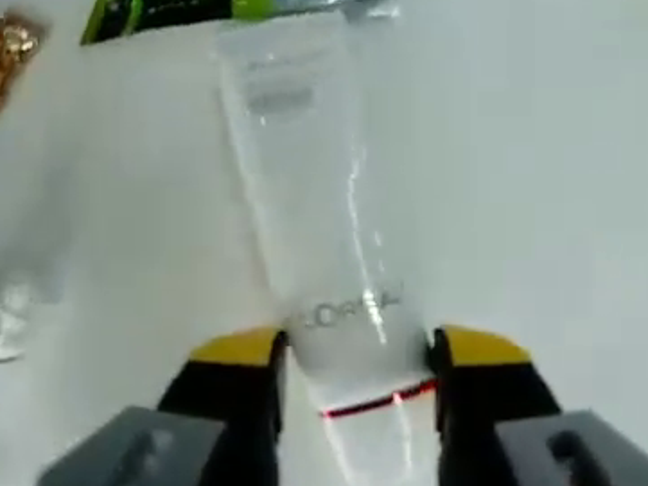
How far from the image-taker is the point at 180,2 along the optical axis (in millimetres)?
144

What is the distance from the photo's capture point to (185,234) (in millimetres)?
139

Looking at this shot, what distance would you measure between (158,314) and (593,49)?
0.266 meters

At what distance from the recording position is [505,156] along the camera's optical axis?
0.150 m

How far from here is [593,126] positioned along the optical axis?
0.155 meters

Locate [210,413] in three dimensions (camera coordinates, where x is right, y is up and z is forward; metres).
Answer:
(-0.024, -0.037, 0.072)

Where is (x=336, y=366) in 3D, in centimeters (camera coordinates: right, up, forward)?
(0.3, -3.8, 11.1)

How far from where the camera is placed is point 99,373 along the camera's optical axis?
0.434 ft

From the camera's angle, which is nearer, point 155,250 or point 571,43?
point 155,250

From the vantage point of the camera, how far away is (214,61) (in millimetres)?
145

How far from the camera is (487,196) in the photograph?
0.485ft

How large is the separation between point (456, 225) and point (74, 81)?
0.188m

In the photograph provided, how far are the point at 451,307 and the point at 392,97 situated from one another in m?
0.091

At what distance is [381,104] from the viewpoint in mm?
148

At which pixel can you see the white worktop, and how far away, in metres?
[602,156], 0.154 metres

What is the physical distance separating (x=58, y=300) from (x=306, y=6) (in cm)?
17.5

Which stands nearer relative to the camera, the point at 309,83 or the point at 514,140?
the point at 309,83
